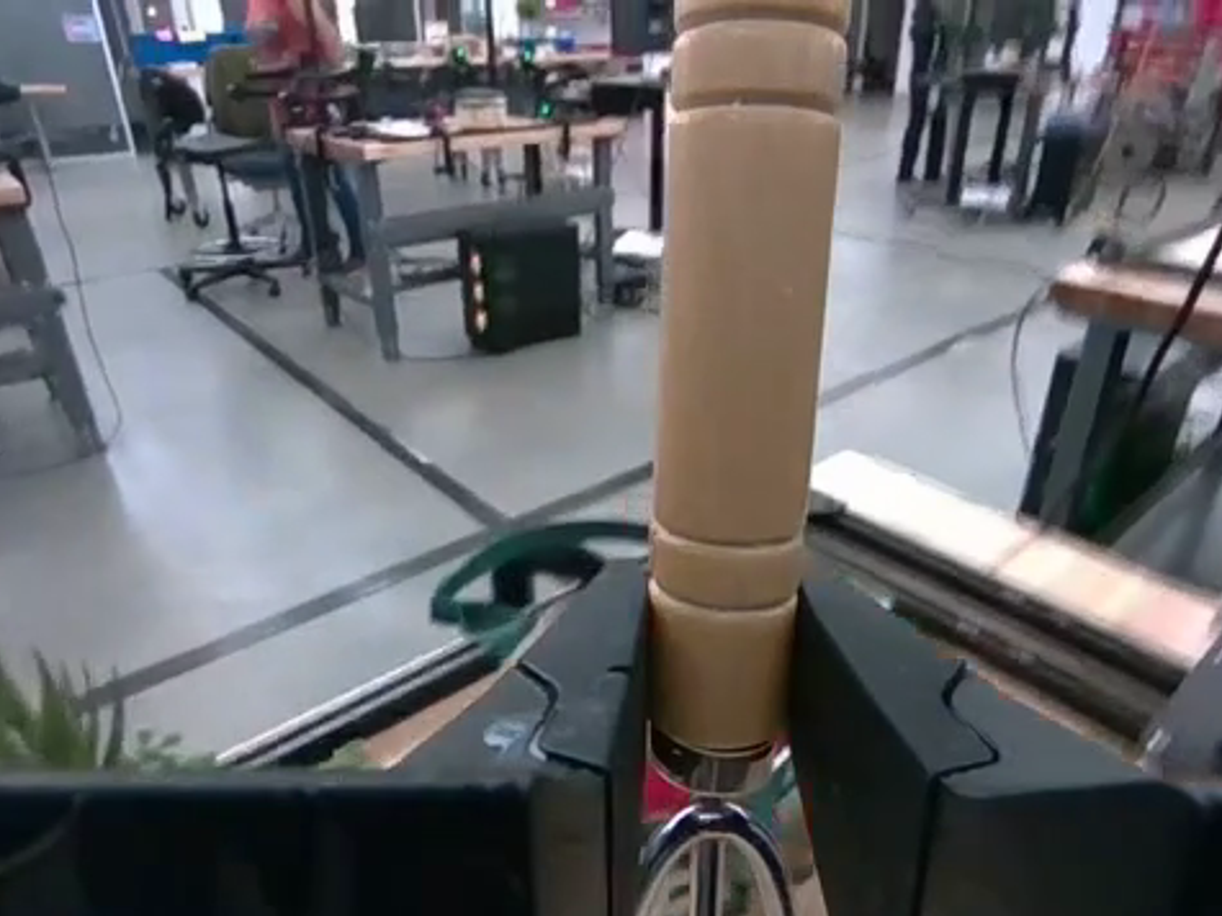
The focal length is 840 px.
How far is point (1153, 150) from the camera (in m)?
4.885
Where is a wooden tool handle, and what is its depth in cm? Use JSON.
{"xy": [762, 47], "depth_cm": 7.3}
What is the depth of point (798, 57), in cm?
7.3
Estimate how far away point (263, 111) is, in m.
3.395
